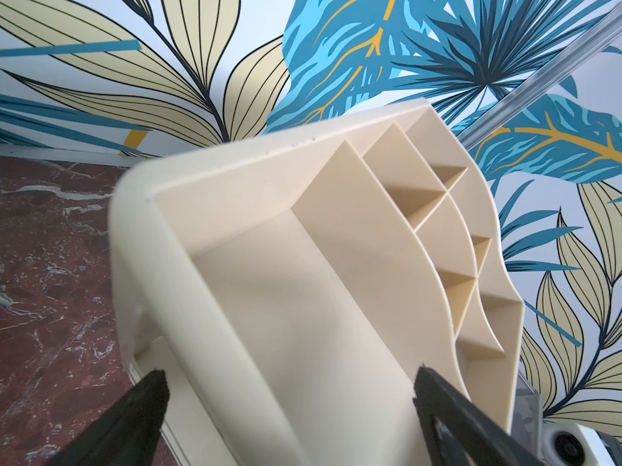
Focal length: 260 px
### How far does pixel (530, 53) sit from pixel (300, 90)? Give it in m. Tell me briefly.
About 0.438 meters.

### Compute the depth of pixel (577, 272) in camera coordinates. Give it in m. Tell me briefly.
0.536 meters or so.

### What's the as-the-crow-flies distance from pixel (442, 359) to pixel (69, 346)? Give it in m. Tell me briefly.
Somewhere around 0.317 meters.

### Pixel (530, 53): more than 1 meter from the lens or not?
no

